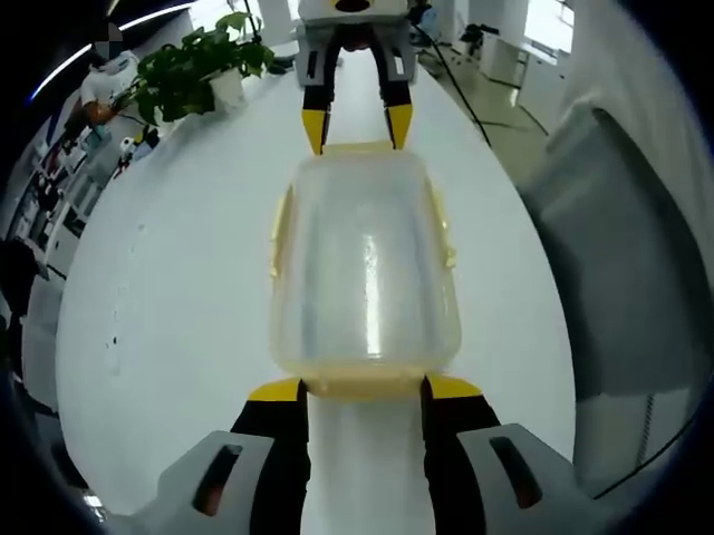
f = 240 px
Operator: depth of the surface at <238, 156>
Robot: 32.0 cm.
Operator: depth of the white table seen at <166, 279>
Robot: 22.8 cm.
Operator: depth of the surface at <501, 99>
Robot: 195.8 cm.
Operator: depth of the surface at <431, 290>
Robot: 19.5 cm.
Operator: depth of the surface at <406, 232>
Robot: 22.5 cm.
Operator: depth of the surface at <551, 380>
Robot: 15.2 cm.
